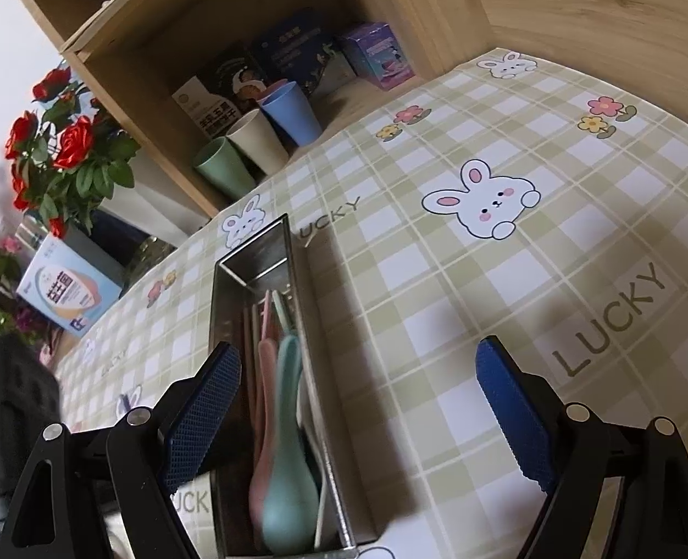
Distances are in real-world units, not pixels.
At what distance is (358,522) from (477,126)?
14.22 inches

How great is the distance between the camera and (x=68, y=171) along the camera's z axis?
36.2cm

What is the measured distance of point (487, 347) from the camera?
0.339 feet

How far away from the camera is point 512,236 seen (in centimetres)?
22.2

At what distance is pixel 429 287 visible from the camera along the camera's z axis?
9.33 inches

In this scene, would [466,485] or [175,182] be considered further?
[175,182]

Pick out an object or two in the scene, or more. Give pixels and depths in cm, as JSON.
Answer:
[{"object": "box", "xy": [67, 289], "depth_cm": 62.4}, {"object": "tray", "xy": [342, 443], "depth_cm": 18.2}, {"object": "teal spoon", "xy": [289, 460], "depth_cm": 18.4}]

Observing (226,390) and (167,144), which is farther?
(167,144)

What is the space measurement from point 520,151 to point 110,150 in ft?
1.680

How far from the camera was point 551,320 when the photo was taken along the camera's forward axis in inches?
6.89

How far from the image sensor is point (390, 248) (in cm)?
28.0

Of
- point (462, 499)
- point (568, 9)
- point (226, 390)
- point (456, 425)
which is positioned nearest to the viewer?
point (226, 390)

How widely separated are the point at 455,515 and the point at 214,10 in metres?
0.876

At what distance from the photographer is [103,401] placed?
40.3cm

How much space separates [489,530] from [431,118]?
1.338 ft

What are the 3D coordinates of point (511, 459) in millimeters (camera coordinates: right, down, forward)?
(86, 96, 145)

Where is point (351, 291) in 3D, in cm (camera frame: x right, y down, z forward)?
(0.6, 0.9, 27.5)

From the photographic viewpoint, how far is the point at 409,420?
0.619 feet
